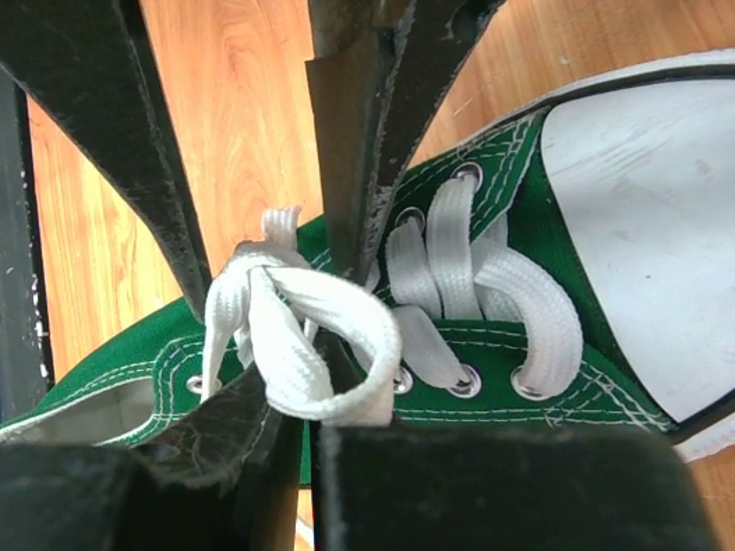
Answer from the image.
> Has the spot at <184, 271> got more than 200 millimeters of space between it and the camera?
no
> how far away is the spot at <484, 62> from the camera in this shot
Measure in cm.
Somewhere near 18.5 centimeters.
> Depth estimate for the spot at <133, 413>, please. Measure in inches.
About 7.7 inches.
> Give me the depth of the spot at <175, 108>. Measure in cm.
I'd say 26.8 centimeters.
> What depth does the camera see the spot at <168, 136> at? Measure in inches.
Roughly 3.7 inches from the viewpoint.
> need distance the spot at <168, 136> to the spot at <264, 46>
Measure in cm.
~15.9 centimeters
